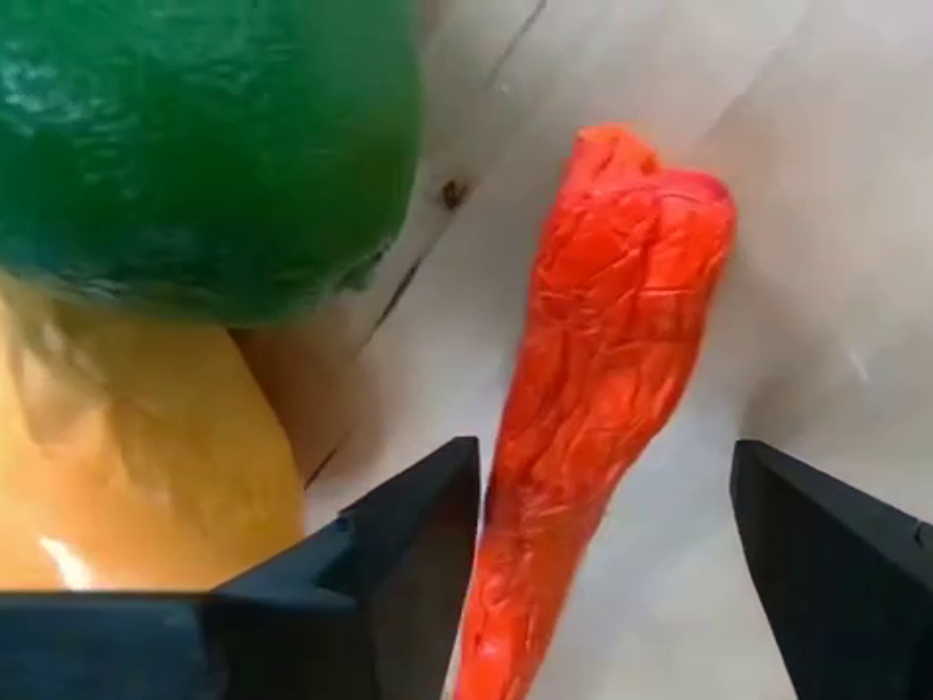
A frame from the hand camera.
> The green round fruit at pixel (162, 146) sits on which side of the fingers, left or right?
Left
> Quick one: lateral offset from the jaws to the red chili at pixel (596, 394)?
0.5 cm left
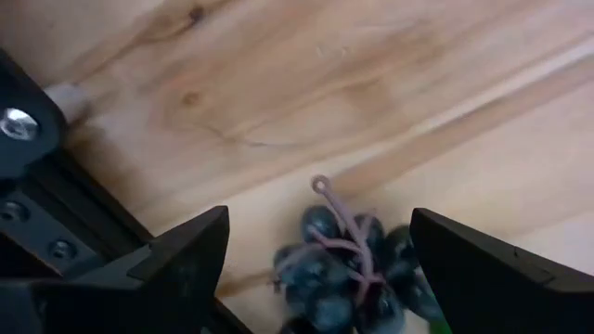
> Quick one: lateral offset from the jaws to the grapes at pixel (341, 267)?
0.7 cm right
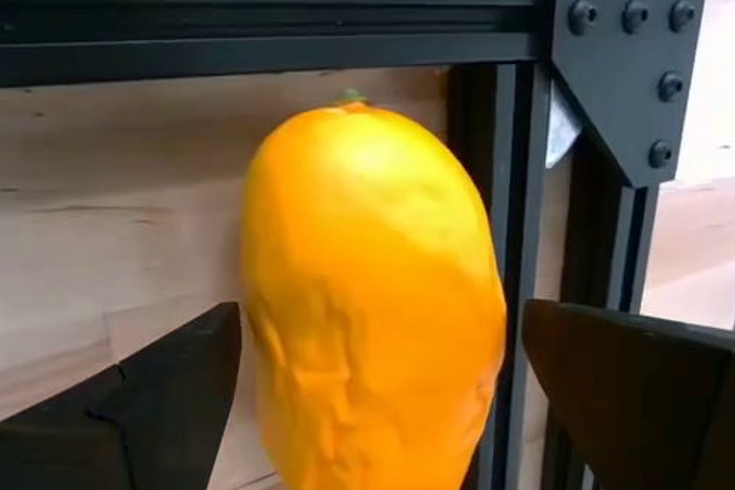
> Quick one: lateral offset from the jaws to the orange-yellow fruit?
0.5 cm left
